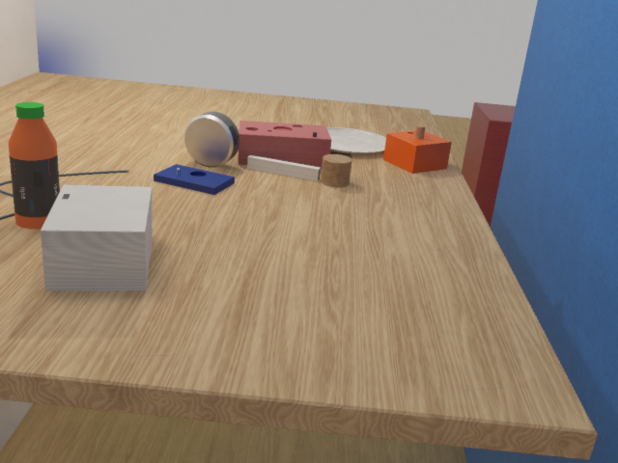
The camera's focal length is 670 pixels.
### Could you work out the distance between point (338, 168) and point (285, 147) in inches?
approx. 5in

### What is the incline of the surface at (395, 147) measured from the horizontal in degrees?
approx. 90°

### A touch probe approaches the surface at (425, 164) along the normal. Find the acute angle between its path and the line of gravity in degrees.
approx. 90°

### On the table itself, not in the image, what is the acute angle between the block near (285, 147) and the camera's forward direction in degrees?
approx. 83°

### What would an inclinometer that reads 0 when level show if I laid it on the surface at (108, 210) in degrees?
approx. 0°

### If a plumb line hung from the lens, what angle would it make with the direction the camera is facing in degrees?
approx. 67°

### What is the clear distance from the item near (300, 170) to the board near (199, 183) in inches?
approx. 3in

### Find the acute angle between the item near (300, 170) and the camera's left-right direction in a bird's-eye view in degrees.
approx. 17°

